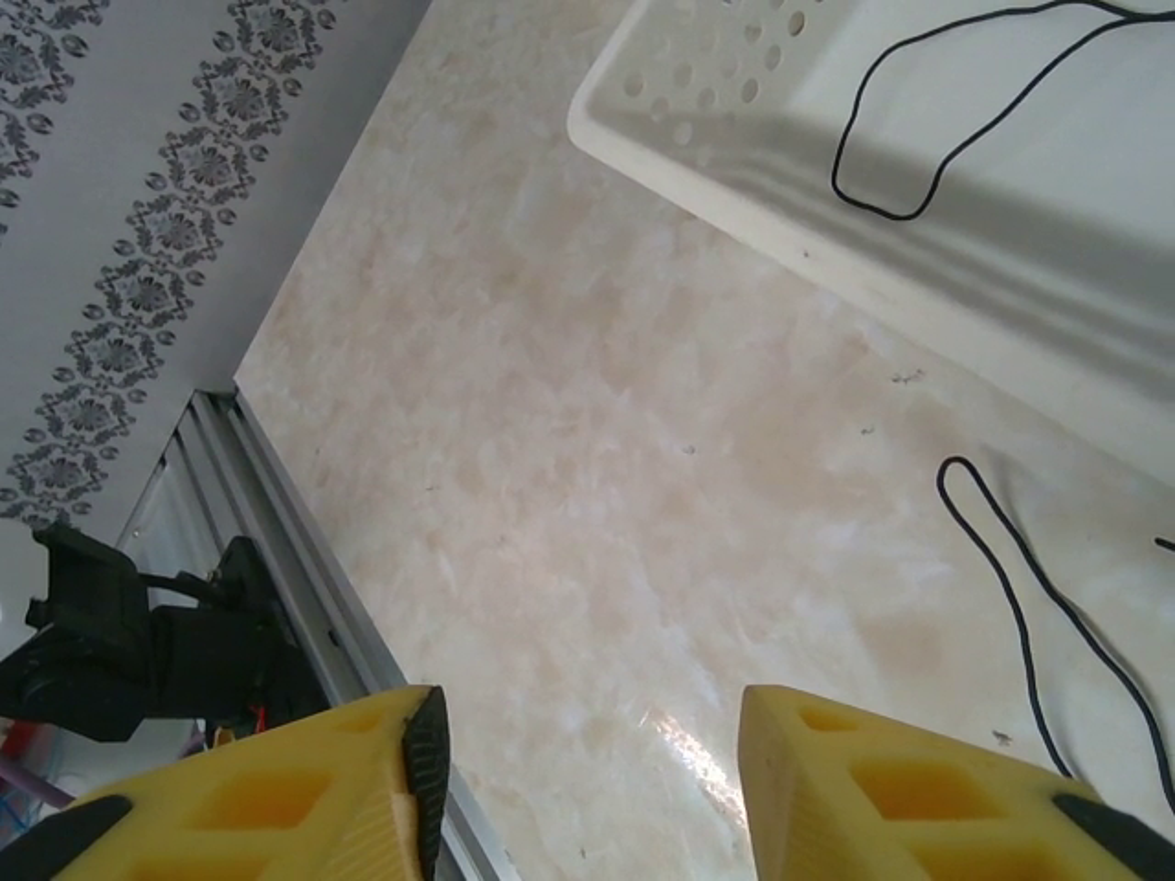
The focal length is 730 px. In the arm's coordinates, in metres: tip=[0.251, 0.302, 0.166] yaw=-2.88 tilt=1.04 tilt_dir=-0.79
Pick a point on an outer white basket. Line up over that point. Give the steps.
Outer white basket: pixel (1034, 276)
Going straight down, the gripper lands at: (944, 734)
Error right in the picture ≈ 0.051 m
Error up in the picture ≈ 0.128 m
Picture right, in the arm's axes = (cos(yaw), sin(yaw)) = (cos(-2.88), sin(-2.88)) = (-0.966, -0.259)
Picture up, in the arm's axes = (-sin(yaw), cos(yaw)) = (0.259, -0.966)
Move = error right × picture right + error up × picture up = 0.051 × (-0.966, -0.259) + 0.128 × (0.259, -0.966) = (-0.016, -0.137) m
New position = tip + move = (0.251, 0.302) + (-0.016, -0.137) = (0.235, 0.165) m
Distance to move = √((-0.016)² + (-0.137)²) = 0.138 m
Lined up already (within 0.02 m)? 0.138 ≥ 0.02, so no
